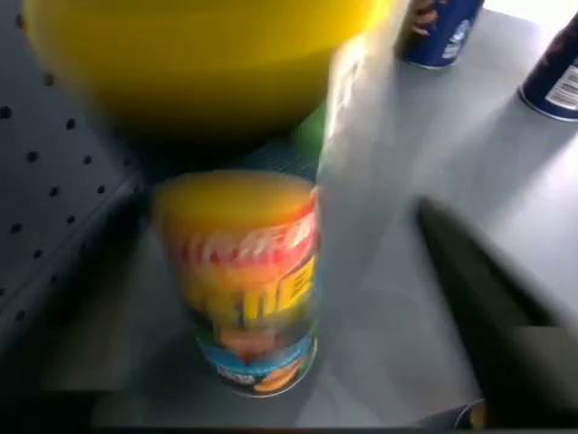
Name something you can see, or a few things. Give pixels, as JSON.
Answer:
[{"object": "yellow lid", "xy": [204, 60]}]

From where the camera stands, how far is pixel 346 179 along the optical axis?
31.7 cm

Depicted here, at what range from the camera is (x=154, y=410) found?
0.683 feet

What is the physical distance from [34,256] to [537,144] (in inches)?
15.41

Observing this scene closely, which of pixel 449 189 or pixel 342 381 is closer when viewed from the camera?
pixel 342 381

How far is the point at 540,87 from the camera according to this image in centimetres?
37.0

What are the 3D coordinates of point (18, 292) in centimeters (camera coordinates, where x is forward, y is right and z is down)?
(20.5, -15.3, 4.3)

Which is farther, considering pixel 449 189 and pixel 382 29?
pixel 382 29

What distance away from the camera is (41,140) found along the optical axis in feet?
0.617

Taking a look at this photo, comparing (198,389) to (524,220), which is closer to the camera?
(198,389)

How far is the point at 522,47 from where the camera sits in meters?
0.446

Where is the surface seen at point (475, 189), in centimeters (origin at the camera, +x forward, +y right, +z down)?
(31.5, 14.2, -2.0)

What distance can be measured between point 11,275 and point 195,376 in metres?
0.117

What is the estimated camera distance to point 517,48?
444 mm

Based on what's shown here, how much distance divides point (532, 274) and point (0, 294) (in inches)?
12.79

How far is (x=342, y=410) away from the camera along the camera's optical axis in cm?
21.3

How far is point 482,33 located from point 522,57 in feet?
0.177

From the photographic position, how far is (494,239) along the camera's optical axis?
0.287m
